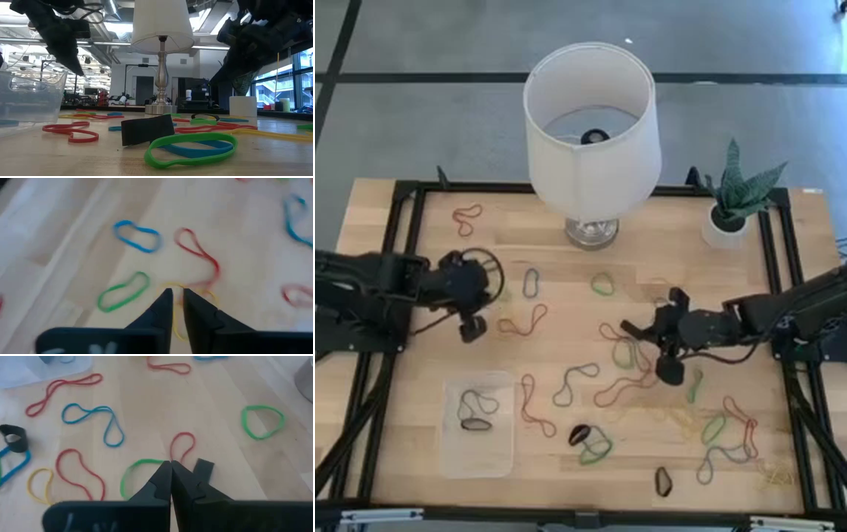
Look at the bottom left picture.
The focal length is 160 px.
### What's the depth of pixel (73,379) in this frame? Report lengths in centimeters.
29.1 centimeters

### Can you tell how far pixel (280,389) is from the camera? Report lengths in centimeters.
24.7 centimeters

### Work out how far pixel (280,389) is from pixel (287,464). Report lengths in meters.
0.132 meters

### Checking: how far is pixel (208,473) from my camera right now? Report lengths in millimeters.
174 millimeters

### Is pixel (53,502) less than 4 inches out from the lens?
no

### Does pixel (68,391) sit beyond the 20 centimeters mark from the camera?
yes

